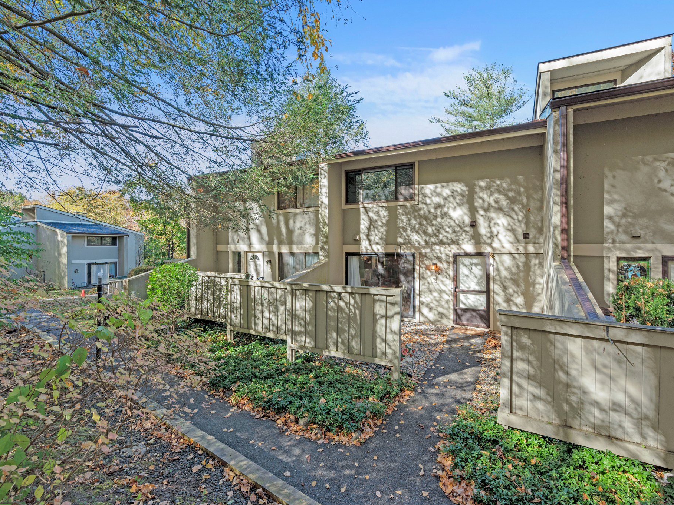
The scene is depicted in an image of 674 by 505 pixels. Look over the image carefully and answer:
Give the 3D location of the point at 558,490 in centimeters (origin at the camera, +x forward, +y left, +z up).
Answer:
(297, -215, -231)

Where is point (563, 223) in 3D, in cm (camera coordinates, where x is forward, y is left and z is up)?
(611, -452, 57)

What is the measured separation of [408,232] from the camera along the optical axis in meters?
9.70

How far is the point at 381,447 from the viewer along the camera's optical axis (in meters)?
4.01

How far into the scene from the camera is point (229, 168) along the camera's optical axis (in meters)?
6.11

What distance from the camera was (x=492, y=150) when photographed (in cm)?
840

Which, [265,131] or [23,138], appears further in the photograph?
[265,131]

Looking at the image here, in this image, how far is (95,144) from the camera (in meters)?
4.67

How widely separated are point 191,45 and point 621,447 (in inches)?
280

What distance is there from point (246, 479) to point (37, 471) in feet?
6.21

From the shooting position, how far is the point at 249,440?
13.9 ft

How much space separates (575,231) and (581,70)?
7398 millimetres

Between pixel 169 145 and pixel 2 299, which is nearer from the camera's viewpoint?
pixel 2 299

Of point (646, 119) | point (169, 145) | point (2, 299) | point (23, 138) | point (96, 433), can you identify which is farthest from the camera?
point (646, 119)

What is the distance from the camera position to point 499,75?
2002 centimetres

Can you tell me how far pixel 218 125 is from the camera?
5.29 meters

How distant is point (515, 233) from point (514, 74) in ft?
56.8

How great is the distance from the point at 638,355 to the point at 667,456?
37.8 inches

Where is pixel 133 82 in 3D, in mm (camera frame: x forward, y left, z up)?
(4413, 2766, 2328)

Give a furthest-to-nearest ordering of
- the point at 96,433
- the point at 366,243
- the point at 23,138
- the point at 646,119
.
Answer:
the point at 366,243 → the point at 646,119 → the point at 23,138 → the point at 96,433

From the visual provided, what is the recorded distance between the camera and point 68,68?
4.10 m

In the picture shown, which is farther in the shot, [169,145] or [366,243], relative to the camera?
[366,243]

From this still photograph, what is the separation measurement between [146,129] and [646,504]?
7.34 meters
